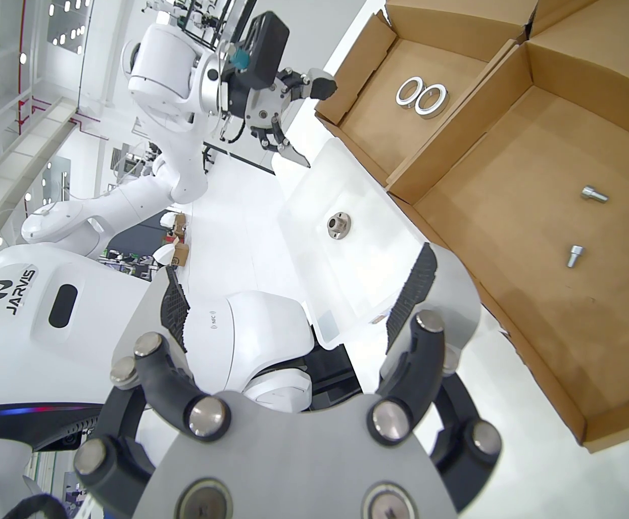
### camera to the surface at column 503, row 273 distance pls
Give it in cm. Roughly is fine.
Estimated at 28 centimeters.

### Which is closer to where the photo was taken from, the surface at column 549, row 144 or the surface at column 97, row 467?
That's the surface at column 97, row 467.

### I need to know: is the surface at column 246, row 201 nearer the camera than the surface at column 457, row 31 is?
No

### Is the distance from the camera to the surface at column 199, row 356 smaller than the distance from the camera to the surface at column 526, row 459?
No

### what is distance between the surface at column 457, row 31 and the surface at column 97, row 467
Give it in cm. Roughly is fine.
Just about 53 centimeters.

